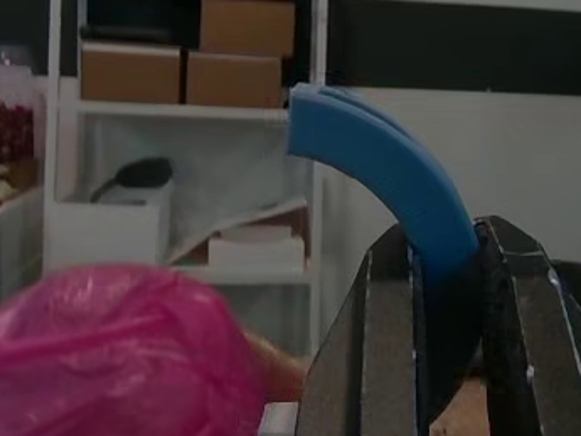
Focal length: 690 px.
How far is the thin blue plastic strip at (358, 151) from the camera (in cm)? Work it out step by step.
Physical size ≈ 3.3 cm
Opposite edges: (294, 89), (467, 258)
Apparent size = √((467 − 294)² + (258 − 89)²) = 242 px
Distance from the camera = focal length × physical size ÷ apparent size = 690 × 3.3 ÷ 242 = 9.4 cm
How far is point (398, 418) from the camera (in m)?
0.07
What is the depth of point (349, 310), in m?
0.09
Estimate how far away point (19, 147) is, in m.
1.32
